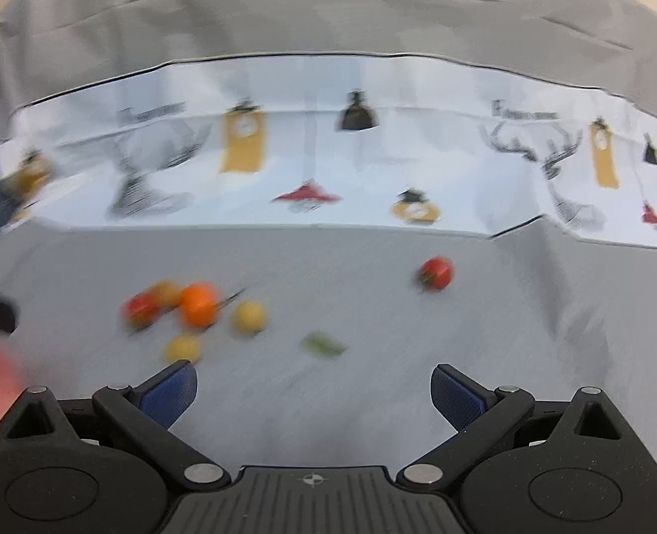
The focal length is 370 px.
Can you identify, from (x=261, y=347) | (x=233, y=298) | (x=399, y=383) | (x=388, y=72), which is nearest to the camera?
(x=399, y=383)

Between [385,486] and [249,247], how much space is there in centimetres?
36.2

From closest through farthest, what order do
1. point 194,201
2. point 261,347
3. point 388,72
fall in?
point 261,347, point 194,201, point 388,72

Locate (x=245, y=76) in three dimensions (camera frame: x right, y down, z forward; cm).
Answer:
(-12.1, -28.5, 49.8)

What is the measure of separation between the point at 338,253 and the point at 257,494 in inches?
13.60

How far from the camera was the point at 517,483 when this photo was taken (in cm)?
5.0

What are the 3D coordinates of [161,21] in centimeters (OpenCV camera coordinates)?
(-25.2, -38.2, 44.1)

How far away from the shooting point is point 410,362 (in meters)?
0.28

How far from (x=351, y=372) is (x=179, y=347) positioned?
0.450 feet

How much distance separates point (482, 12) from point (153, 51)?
21.10 inches

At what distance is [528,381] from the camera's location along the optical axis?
265mm

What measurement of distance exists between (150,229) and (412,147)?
38.1 cm

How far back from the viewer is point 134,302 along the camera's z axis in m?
0.31

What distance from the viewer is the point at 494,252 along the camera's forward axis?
394 mm

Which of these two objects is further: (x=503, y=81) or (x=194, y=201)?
(x=503, y=81)

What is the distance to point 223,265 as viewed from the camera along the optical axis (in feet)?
1.23

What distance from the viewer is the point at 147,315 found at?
0.31 m

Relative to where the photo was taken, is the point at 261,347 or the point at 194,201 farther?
the point at 194,201

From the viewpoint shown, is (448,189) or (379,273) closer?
(379,273)

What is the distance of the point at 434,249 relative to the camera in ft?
1.31

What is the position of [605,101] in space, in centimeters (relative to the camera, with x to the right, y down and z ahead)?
(52.1, -31.3, 50.3)

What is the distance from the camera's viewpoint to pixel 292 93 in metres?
0.52

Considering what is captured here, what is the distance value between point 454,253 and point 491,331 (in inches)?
4.42
